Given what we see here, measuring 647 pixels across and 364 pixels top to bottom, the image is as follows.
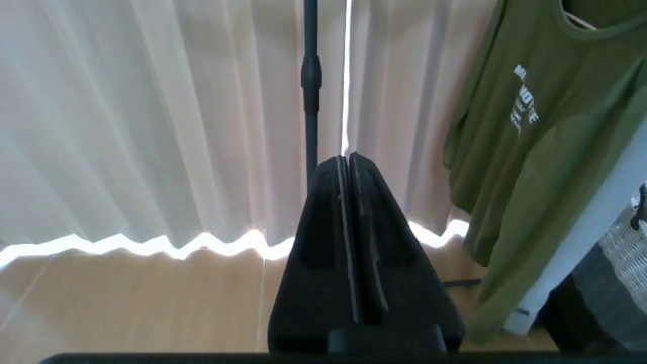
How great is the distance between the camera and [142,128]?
0.93 metres

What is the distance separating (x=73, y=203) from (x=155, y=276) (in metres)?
0.37

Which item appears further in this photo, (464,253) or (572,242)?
(464,253)

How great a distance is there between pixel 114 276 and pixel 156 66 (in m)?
0.80

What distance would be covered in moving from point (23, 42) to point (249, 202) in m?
0.72

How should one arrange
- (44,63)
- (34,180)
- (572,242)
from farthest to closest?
1. (34,180)
2. (44,63)
3. (572,242)

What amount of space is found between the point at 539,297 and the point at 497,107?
0.40 metres

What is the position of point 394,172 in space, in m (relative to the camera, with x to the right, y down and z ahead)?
(0.242, -0.027, 1.064)

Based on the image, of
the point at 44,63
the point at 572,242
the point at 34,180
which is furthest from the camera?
the point at 34,180

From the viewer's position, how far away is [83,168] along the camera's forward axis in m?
1.00

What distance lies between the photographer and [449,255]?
46.92 inches

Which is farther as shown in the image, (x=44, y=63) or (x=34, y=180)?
(x=34, y=180)

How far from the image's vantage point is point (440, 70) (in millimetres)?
851

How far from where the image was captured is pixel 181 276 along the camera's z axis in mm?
1171

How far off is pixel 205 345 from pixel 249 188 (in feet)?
1.66

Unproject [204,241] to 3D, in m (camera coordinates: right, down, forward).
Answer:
(-0.451, 0.236, 1.274)

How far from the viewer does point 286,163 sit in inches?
39.68

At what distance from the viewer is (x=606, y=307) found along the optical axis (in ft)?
2.71

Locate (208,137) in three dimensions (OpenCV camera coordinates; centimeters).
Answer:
(-32.6, -12.8, 95.6)

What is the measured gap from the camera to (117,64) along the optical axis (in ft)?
2.62

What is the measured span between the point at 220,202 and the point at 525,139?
2.967 feet

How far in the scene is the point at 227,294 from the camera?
1118mm

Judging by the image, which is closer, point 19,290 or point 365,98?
point 365,98
